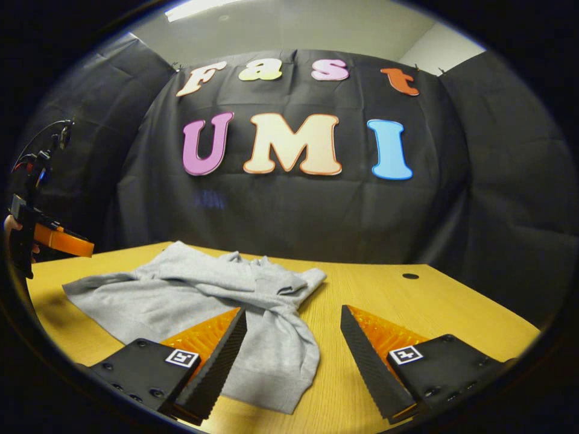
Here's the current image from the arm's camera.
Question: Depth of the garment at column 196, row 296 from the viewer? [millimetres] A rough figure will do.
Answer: About 314 millimetres

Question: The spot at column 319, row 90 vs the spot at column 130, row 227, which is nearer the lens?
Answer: The spot at column 319, row 90

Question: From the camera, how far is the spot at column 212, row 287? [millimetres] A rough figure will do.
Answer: About 331 millimetres

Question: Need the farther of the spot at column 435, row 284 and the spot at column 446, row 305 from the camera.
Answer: The spot at column 435, row 284

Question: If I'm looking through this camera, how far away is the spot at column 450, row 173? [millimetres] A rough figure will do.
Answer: About 584 millimetres

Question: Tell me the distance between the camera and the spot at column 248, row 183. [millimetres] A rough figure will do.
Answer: About 728 millimetres

